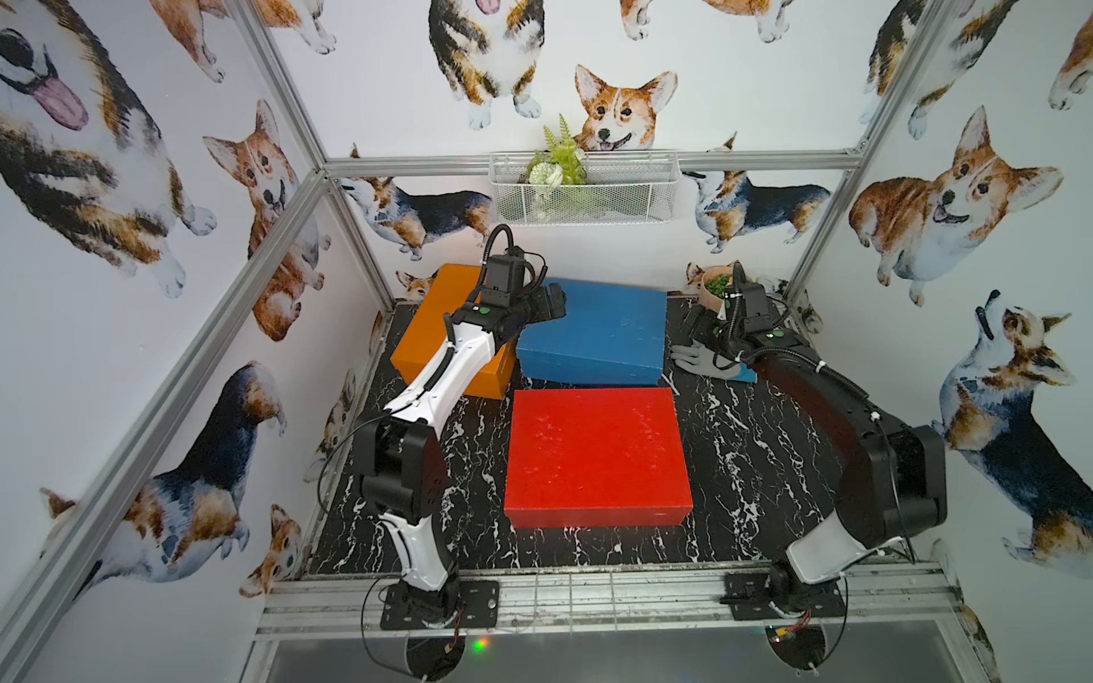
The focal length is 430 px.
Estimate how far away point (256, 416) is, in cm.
73.8
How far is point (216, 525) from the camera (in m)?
0.648
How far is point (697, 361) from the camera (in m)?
1.060
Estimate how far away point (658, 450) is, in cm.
81.9
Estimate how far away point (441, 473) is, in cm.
52.2
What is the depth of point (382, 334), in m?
1.227
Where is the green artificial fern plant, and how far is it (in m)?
(561, 164), 0.840 m
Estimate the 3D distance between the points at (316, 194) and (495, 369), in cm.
53.5
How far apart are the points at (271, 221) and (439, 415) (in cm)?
57.2
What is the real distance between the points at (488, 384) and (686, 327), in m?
0.450
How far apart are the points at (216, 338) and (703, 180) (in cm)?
98.9
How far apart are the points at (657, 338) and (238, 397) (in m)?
0.808
